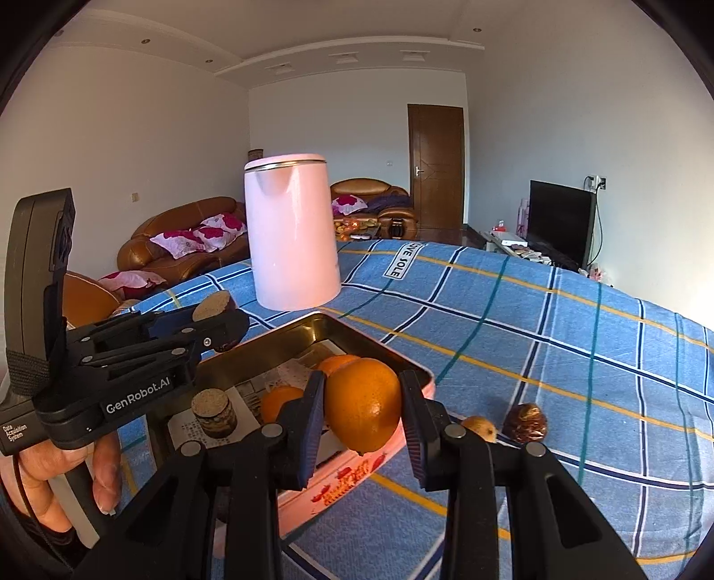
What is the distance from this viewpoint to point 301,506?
0.123m

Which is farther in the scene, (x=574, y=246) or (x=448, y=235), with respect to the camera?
(x=448, y=235)

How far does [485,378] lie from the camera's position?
9.45 inches

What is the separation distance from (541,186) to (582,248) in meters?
0.622

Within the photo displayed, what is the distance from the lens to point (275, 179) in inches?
11.88

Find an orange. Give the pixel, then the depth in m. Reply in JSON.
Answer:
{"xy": [364, 404], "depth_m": 0.100}

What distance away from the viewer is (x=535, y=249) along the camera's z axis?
1672 millimetres

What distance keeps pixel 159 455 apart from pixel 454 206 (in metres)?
4.560

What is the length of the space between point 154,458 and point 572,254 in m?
1.804

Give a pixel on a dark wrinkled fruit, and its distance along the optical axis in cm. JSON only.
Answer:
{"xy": [525, 422], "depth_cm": 16.7}

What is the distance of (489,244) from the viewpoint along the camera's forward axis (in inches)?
85.06

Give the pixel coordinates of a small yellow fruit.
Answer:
(480, 427)

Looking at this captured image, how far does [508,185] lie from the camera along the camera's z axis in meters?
2.373

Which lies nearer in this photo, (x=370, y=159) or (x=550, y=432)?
(x=550, y=432)

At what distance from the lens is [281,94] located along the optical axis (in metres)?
3.292

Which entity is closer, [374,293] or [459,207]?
[374,293]

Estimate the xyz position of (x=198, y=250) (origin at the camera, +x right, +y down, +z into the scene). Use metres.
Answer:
(-1.364, -0.476, 1.995)

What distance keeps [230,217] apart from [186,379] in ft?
10.354

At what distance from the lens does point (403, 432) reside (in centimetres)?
17.4

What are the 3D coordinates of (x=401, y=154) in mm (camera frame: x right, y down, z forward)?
(631, -2336, 3687)
